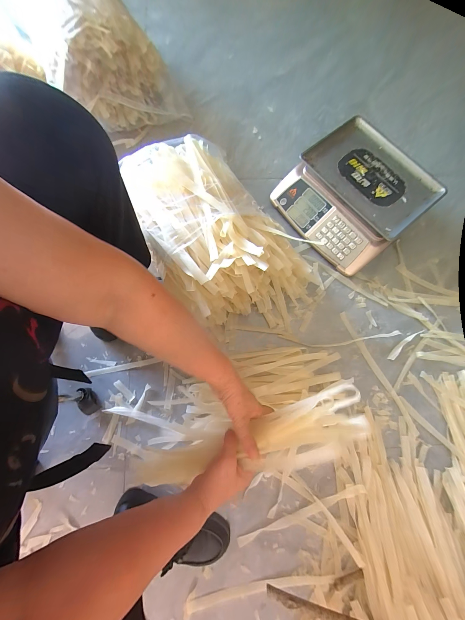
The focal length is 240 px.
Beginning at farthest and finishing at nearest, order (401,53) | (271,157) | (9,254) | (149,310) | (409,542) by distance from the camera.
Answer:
(401,53)
(271,157)
(409,542)
(149,310)
(9,254)

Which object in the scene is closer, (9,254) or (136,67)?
(9,254)

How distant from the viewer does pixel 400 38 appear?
0.857 metres

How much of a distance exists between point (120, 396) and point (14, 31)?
1148mm

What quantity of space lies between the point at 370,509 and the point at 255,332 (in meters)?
0.466

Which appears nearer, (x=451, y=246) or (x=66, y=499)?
(x=66, y=499)

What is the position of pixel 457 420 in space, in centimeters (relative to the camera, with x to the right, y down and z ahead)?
(56.2, 27.7, 59.2)

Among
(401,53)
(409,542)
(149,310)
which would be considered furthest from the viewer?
(401,53)

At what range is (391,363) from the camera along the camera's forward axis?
63.3 cm

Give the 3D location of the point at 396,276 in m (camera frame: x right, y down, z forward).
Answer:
(0.477, -0.097, 0.690)

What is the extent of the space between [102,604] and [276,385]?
0.430 meters

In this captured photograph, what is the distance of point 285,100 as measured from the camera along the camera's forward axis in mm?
818

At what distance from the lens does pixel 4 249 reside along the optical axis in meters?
0.163

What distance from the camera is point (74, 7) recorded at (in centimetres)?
55.2

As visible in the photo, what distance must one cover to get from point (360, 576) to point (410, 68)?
154.4 cm

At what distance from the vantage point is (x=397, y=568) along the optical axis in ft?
1.566

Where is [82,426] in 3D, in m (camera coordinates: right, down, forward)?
(-0.364, 0.283, 0.575)

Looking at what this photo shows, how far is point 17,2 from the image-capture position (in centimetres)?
69.2

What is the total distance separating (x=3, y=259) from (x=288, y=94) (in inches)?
40.06

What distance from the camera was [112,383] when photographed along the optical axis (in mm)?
600

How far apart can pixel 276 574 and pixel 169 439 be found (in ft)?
1.296

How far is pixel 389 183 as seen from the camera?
0.649m

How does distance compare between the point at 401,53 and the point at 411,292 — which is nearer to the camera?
the point at 411,292
